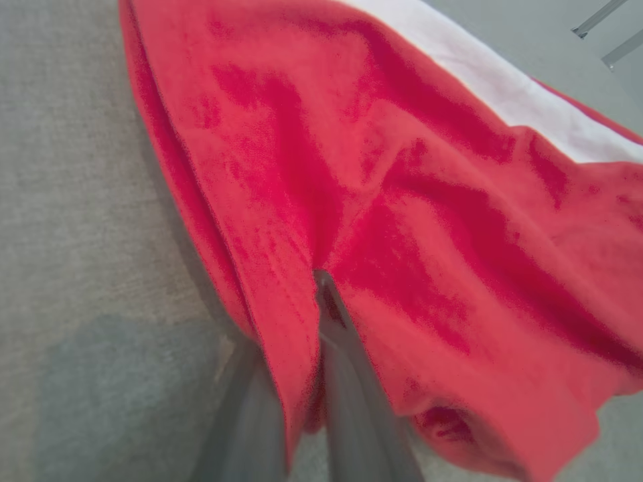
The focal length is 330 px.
From the point at (145,158), how far is the point at (45,327)?
1. 10 cm
2. 34 cm
3. 5 cm
4. 18 cm
3.
Which of the point at (145,158) or the point at (45,412) is the shorter distance from the camera?
1. the point at (45,412)
2. the point at (145,158)
1.
Does the point at (45,327) lie beyond 5 cm of the camera?
1. Yes
2. No
1.
Distance from camera to the point at (158,446): does it exceed 12 cm?
1. Yes
2. No
2.
